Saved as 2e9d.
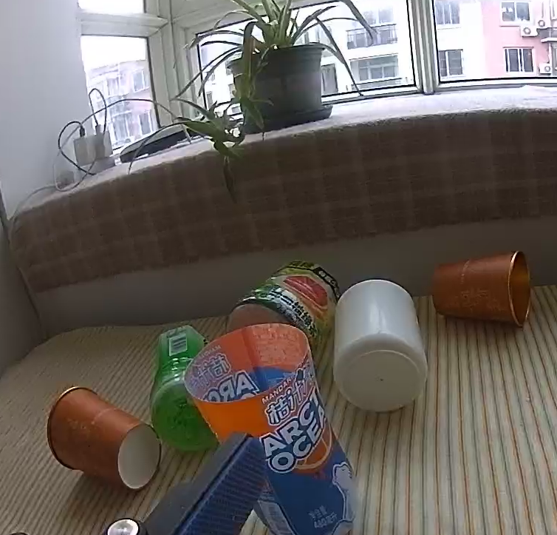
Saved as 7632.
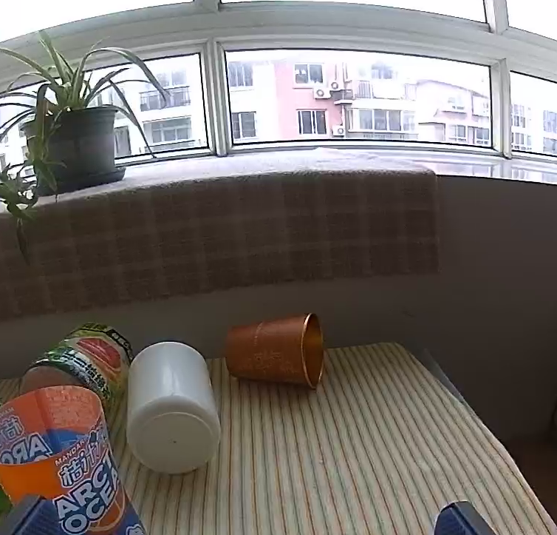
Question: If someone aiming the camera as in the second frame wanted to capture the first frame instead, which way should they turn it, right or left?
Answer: left

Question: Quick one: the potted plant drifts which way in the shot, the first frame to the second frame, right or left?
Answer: left

